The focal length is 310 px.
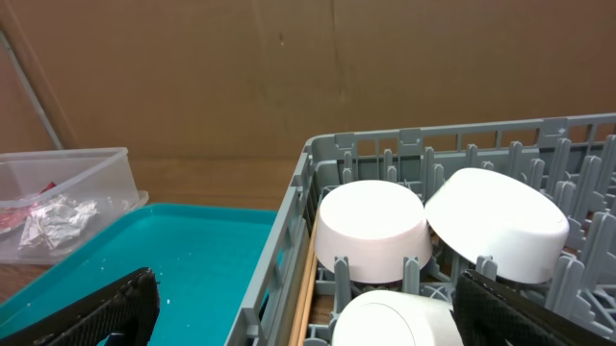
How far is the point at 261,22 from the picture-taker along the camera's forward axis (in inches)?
22.20

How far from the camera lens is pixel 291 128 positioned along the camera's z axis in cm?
63.9

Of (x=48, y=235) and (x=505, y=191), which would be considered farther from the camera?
(x=48, y=235)

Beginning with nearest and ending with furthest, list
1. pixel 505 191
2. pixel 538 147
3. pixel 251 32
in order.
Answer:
pixel 505 191
pixel 538 147
pixel 251 32

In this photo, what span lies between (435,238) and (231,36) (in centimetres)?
50.9

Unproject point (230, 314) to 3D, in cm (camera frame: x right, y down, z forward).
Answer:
(-7.5, 14.3, 31.1)

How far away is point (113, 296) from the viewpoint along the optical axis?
0.074 m

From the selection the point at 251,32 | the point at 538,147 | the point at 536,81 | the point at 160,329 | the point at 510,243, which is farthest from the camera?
the point at 251,32

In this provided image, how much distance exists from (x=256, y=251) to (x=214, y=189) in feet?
0.726

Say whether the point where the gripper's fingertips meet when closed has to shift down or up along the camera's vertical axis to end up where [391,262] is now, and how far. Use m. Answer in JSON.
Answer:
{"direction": "down", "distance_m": 0.041}

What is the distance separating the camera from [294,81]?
23.38 inches

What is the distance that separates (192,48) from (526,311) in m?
0.686

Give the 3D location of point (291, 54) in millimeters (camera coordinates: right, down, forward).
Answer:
(-26, -216, 573)

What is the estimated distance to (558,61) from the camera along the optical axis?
18.19 inches

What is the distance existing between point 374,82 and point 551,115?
286 mm

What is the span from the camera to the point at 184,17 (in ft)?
1.984

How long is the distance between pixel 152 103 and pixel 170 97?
0.191ft

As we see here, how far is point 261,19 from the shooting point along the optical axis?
22.13 inches

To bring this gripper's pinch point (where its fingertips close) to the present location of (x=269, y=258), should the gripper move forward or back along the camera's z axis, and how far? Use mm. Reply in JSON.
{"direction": "forward", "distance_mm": 138}

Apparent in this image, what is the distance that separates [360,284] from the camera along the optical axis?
278 millimetres

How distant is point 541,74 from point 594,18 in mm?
86

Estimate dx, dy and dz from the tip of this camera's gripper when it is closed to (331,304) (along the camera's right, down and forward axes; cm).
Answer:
(2.6, 9.7, 21.3)

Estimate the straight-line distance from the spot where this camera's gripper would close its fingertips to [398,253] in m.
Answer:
0.183

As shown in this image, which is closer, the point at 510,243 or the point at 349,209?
the point at 510,243

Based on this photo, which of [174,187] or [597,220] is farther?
[174,187]

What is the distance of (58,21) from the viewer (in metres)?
0.701

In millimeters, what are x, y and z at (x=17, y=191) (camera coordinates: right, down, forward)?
(-578, 40, 622)
